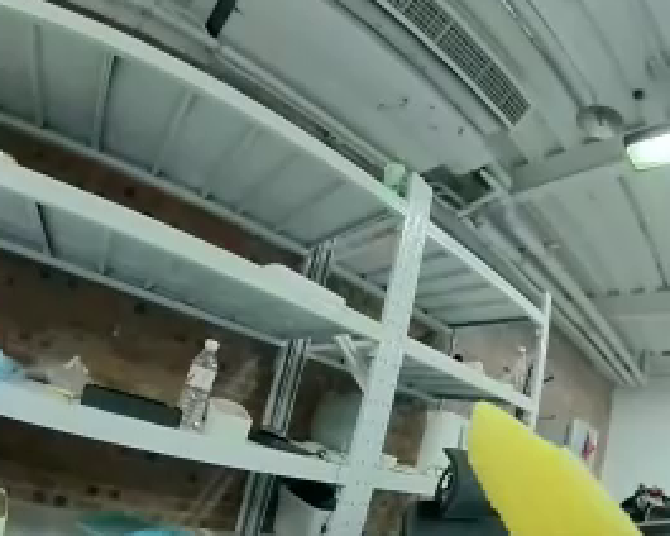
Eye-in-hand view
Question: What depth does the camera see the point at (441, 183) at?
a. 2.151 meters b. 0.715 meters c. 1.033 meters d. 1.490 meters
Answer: a.

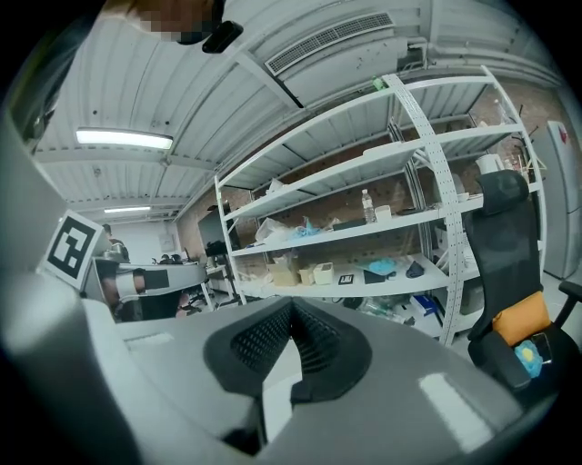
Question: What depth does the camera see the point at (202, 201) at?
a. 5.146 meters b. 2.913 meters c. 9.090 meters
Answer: b.

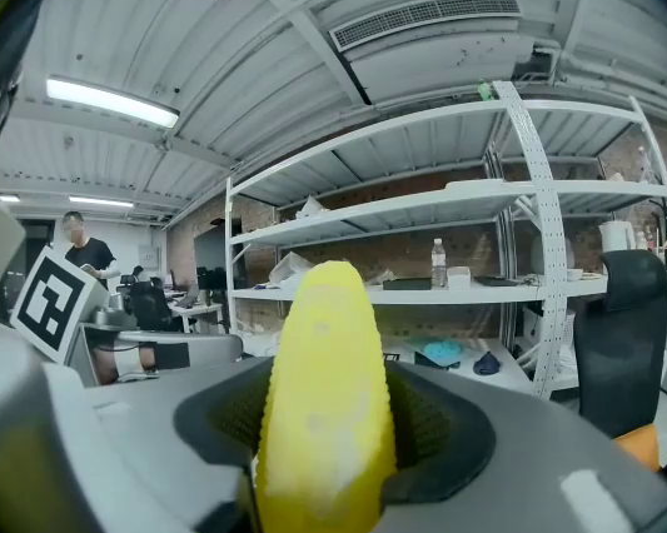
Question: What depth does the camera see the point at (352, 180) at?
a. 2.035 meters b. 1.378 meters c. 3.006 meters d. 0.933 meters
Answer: b.

